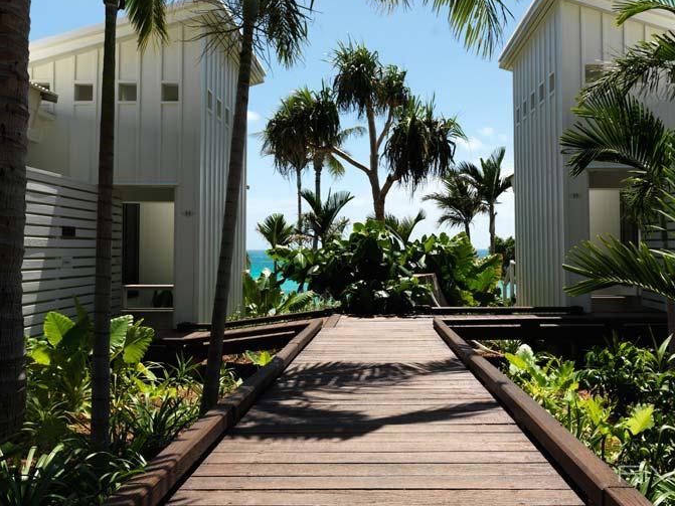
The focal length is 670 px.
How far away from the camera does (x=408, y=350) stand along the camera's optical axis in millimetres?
7539

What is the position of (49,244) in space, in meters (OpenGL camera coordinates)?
(-3.97, 0.12, -9.64)

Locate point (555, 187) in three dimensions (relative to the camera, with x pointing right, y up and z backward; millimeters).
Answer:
(3780, 1129, -11318)

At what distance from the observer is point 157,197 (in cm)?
1371

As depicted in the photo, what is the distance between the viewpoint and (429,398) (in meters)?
5.30

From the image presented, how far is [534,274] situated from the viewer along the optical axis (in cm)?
1314

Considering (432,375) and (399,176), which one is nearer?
(432,375)

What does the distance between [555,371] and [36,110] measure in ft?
28.1

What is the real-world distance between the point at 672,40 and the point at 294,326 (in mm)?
6102

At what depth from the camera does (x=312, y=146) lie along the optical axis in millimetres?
19450

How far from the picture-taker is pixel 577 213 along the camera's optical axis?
10.7 m

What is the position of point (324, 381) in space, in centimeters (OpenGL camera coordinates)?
(-11, -112, -595)

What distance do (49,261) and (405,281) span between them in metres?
5.28

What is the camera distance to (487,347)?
10696 millimetres

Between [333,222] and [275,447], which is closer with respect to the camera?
[275,447]

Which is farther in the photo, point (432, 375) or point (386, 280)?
point (386, 280)

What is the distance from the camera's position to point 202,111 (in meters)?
11.5

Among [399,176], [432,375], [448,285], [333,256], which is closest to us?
[432,375]

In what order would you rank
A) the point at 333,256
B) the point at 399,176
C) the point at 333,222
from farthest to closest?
the point at 333,222 → the point at 399,176 → the point at 333,256

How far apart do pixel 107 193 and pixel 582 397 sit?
17.2ft

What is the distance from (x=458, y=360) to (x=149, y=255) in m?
12.2

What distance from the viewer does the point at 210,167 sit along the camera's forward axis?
12.2 meters

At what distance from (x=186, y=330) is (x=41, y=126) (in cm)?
423
